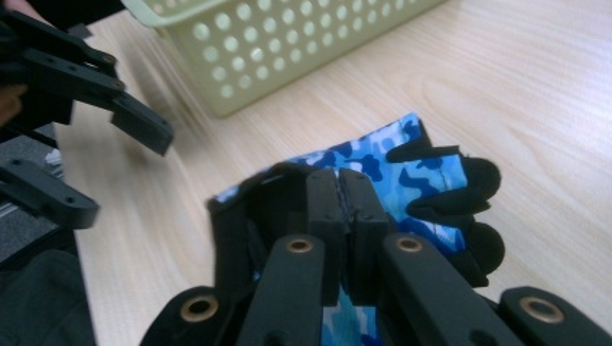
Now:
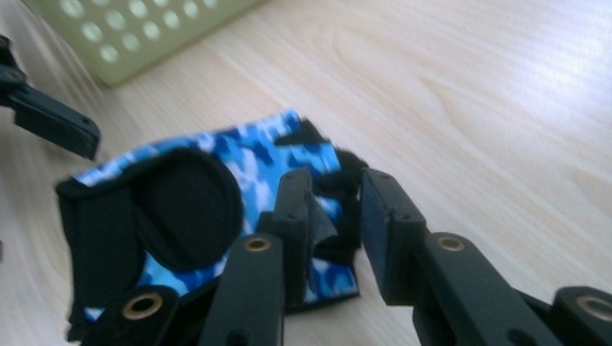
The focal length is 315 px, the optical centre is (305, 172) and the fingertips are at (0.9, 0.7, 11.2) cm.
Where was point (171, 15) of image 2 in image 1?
[279, 59]
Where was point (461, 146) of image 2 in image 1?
[556, 196]
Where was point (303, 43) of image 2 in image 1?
[395, 90]
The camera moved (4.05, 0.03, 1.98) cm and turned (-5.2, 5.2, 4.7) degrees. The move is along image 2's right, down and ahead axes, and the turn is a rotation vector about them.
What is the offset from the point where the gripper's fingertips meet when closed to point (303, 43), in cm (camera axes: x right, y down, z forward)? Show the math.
Same point in image 1: (395, 90)
Lens distortion: small
Corrected for the turn = (395, 90) rotated by (5.2, -5.2, -4.7) degrees = (359, 55)
Disparity in x = 359 - 303 = 56 px
Pixels from centre = 359 - 305 = 54 px
Depth = (focal length · move right - pixels from centre · move ahead) / disparity = (315 · 4.05 - 54 · 1.98) / 56 = (1275.75 - 106.92) / 56 = 1168.83 / 56 = 20.9 cm
Right of the camera = (x - centre x) · depth / focal length = (303 - 305) · 20.9 / 315 = -0.1 cm
Down from the camera = (y - centre y) · depth / focal length = (43 - 172) · 20.9 / 315 = -8.6 cm
Offset = (right, down, depth) - fingertips = (-0.1, -8.6, 20.9) - (0.9, 0.7, 11.2) = (-1.0, -9.3, 9.7) cm
Would the fingertips close on that exact spot? no
